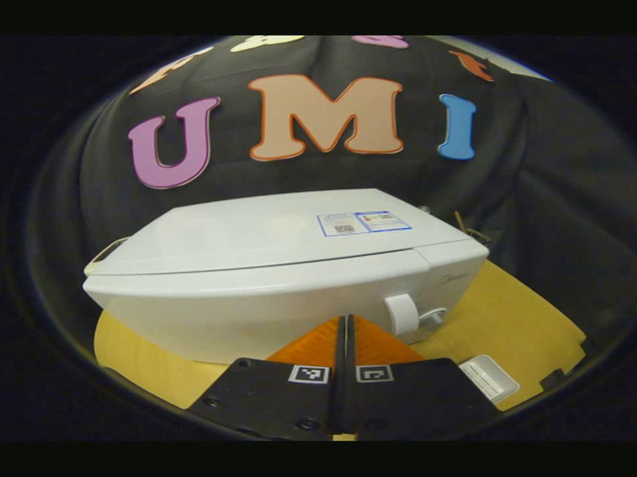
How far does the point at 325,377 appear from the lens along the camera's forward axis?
65mm

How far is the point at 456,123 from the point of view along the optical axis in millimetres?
447

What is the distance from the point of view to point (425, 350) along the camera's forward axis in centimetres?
27.5

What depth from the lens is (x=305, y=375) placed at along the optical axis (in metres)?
0.07

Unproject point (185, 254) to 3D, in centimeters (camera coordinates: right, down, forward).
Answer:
(-12.9, 1.6, 17.4)

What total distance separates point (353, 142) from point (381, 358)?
497 mm

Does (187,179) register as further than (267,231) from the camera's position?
Yes

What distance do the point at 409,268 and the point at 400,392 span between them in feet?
0.37

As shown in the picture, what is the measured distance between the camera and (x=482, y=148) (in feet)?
1.61

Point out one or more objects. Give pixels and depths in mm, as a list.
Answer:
- microwave (277, 277): 144 mm

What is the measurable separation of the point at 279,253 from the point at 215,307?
73 millimetres

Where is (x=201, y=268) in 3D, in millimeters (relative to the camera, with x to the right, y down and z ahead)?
(-97, 27, 153)

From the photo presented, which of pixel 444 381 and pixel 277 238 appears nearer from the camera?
pixel 444 381

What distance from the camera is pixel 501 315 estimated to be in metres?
0.30

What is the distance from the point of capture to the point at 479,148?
1.629 ft

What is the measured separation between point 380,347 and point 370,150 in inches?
19.61

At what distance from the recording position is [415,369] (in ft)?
0.21

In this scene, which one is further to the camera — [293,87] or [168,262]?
[293,87]
